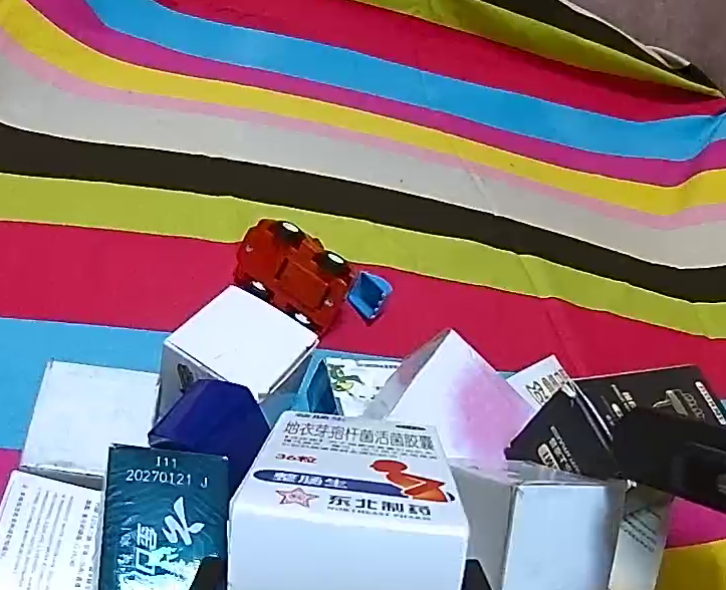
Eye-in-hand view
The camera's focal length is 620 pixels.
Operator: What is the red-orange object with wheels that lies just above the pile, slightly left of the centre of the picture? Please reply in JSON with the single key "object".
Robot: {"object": "toy car"}
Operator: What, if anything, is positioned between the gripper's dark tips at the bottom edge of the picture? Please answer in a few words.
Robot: A white printed medicine box
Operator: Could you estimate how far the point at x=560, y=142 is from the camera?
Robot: 597 millimeters
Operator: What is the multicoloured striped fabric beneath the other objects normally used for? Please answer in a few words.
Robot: Covering a bed or other surface
